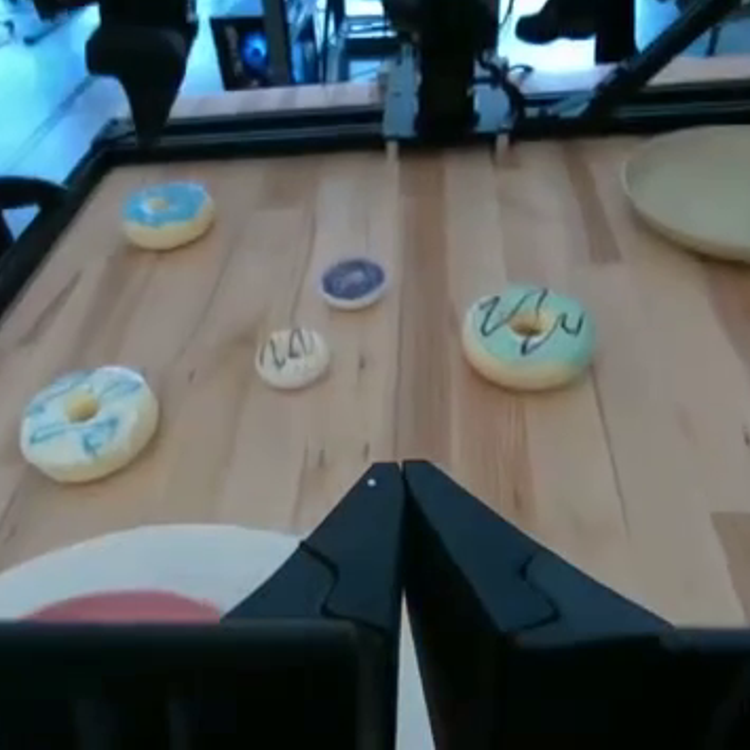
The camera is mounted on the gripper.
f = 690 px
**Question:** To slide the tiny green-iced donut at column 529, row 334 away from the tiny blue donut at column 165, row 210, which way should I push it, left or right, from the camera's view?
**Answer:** right

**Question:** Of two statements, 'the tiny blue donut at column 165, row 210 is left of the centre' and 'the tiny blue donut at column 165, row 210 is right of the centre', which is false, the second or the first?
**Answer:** the second

